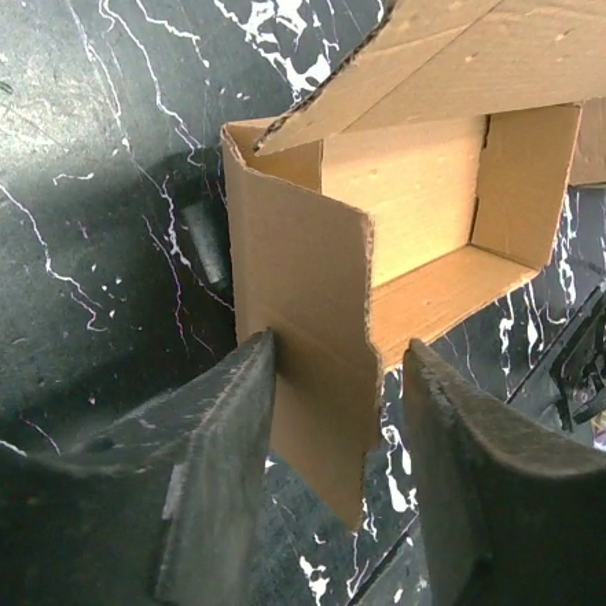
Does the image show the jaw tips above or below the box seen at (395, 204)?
The jaw tips appear below the box seen at (395, 204) in the image.
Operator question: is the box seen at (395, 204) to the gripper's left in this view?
no
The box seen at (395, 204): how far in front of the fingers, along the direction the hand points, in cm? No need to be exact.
Roughly 11 cm ahead of the tips.
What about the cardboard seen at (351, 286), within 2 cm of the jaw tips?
no
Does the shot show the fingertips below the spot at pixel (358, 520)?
No.
